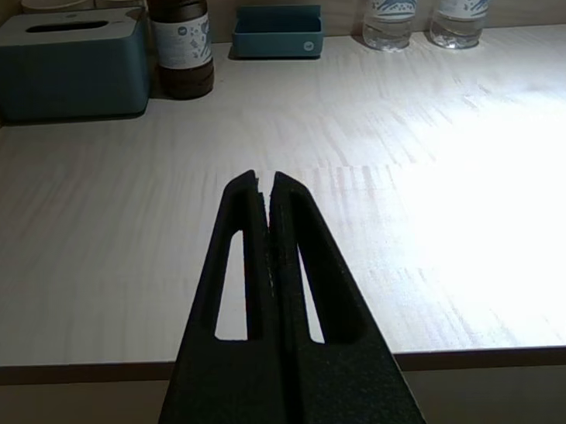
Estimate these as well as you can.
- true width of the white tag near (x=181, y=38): 0.058 meters
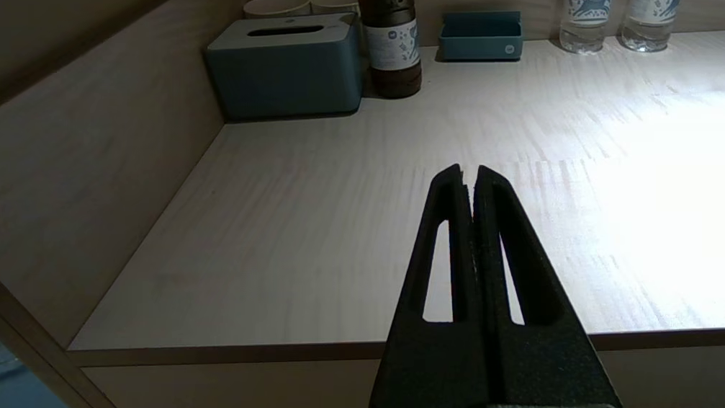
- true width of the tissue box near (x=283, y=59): 0.166 meters
